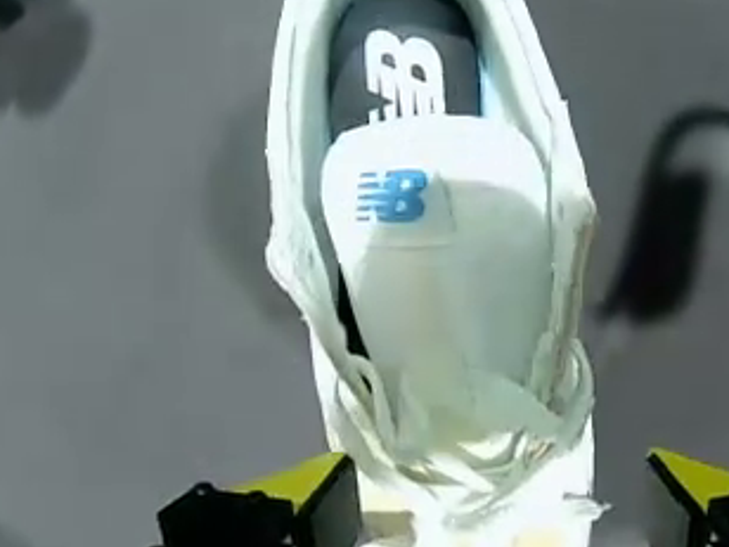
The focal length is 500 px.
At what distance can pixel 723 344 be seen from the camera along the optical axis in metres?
0.195

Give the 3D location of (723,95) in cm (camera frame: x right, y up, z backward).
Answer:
(17.3, 9.2, -19.2)

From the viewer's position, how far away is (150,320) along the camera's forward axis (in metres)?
0.249

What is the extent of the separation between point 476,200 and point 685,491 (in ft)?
0.259

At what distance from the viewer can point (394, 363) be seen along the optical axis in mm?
119

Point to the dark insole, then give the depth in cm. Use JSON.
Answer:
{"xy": [403, 65], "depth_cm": 14.4}

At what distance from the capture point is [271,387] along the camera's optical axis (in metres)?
0.236

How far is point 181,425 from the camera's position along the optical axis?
0.247 m

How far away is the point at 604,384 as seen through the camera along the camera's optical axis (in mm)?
207

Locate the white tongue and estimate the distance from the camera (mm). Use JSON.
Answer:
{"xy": [431, 242], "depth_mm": 114}

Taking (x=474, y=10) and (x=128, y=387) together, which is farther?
(x=128, y=387)

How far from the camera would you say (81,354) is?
0.259 m

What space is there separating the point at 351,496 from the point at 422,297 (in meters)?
0.048

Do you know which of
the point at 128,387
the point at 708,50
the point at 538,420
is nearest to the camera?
the point at 538,420

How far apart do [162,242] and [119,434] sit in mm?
111

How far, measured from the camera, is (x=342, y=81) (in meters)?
0.154

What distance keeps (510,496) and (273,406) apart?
14.2 centimetres

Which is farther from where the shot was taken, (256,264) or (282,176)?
(256,264)

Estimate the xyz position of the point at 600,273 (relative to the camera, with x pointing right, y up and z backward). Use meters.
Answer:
(0.104, 0.000, -0.207)
